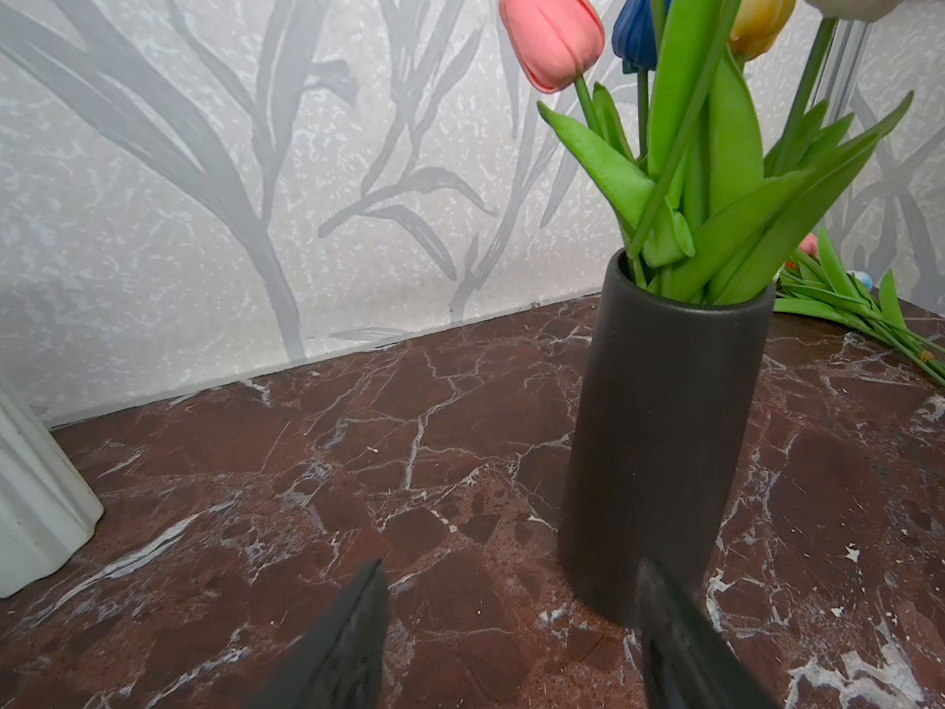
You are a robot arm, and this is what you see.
If the photo is flipped horizontally, on which side of the yellow tulip at (768, 4) would the pink tulip at (550, 16) appear: right or left?
(A) left
(B) right
B
If you stuck a marker halfway between the yellow tulip at (768, 4) and the pink tulip at (550, 16), which side of the marker would the yellow tulip at (768, 4) be on, left or right?
(A) left
(B) right
B
After a top-bottom mirror of this image, would the blue tulip at (633, 29) sit in the left or right half?
(A) right
(B) left
A
